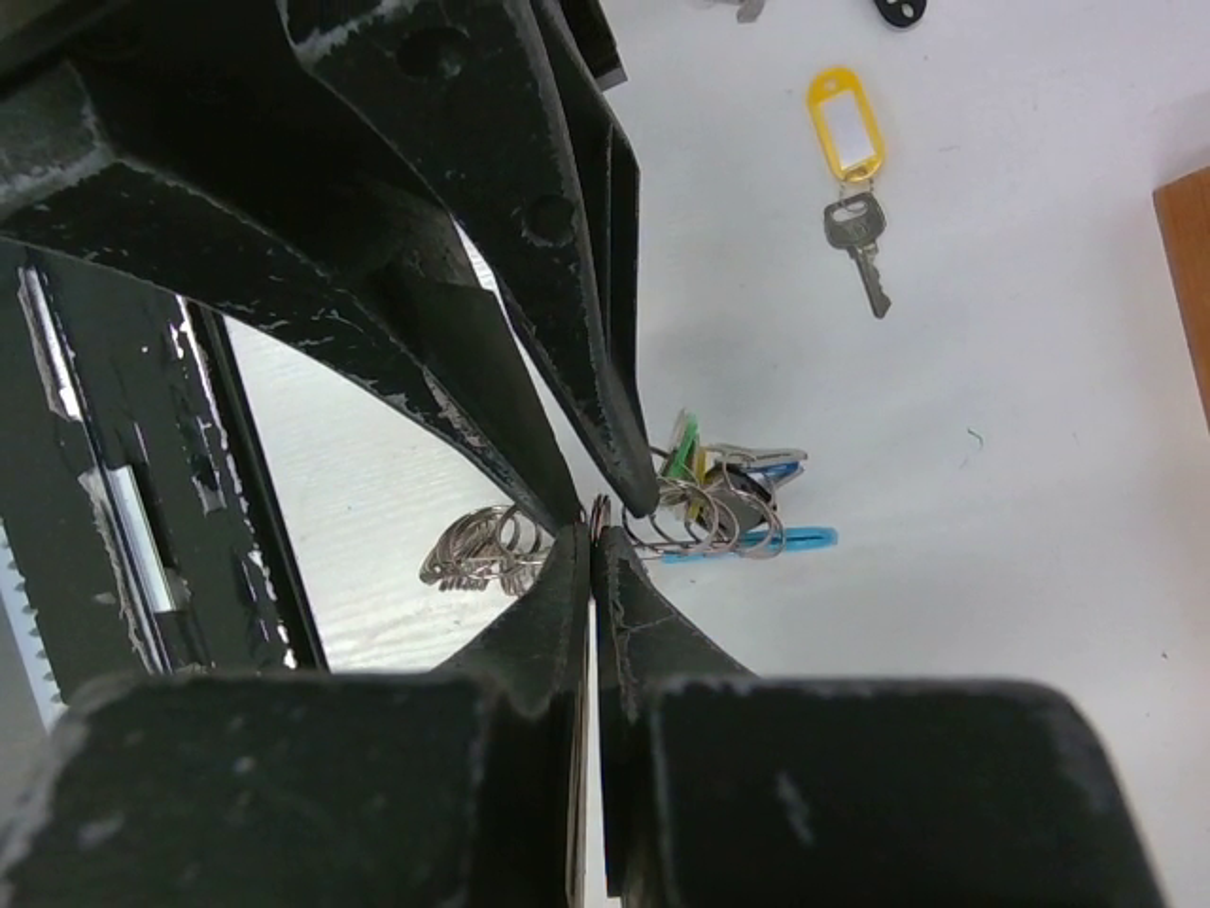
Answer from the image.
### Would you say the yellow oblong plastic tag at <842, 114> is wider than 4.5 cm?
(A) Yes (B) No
(B)

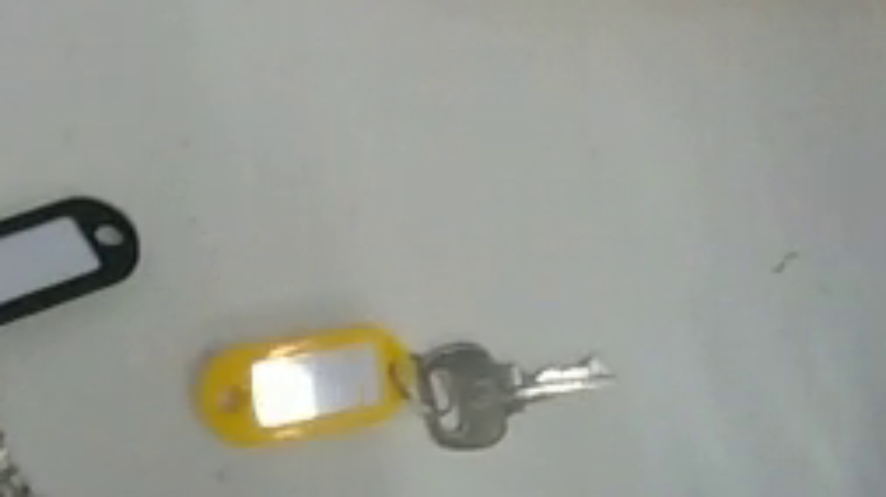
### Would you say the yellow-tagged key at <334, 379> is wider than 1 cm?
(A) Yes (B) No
(A)

